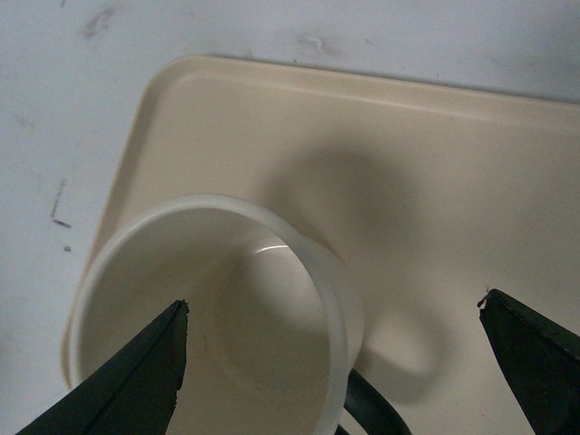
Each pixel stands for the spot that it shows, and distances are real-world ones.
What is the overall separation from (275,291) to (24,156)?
8.88 inches

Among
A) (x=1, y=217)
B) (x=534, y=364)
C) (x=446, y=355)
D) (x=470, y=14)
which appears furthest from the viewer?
(x=1, y=217)

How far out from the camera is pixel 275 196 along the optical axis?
0.661 ft

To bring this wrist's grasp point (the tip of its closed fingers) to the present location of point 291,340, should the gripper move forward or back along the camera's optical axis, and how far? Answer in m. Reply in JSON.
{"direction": "forward", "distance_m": 0.081}

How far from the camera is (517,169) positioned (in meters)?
0.168

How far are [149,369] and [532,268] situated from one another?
16.2 cm

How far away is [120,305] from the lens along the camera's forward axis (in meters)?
0.132

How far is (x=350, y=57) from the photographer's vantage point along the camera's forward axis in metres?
0.204

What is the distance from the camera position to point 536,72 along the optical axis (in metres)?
0.173

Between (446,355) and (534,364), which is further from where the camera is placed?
(446,355)

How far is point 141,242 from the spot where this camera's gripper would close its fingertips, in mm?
67

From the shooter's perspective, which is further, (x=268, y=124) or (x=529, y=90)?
(x=268, y=124)

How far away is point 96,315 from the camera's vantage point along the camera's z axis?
0.124 meters

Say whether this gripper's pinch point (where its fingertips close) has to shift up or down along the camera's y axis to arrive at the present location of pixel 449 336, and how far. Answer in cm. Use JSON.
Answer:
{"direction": "down", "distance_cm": 3.0}

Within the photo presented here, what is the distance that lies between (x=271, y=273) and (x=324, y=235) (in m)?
0.035

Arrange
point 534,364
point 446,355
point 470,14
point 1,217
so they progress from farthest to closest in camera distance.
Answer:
point 1,217 > point 470,14 > point 446,355 > point 534,364

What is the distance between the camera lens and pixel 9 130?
0.279 metres

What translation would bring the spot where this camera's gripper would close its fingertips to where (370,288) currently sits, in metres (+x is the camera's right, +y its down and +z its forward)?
(0.032, 0.011, 0.078)

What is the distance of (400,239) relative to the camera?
178 mm

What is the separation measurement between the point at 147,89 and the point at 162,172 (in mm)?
55

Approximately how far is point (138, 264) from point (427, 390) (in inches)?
5.42

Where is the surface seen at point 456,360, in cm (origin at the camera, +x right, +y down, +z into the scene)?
(7.5, 6.3, 16.3)

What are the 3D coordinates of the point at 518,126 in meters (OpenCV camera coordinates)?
(0.108, -0.045, 0.170)

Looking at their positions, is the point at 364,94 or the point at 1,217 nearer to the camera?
the point at 364,94

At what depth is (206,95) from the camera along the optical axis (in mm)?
226

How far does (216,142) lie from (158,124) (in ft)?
0.150

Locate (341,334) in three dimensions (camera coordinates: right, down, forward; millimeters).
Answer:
(14, 31, 100)
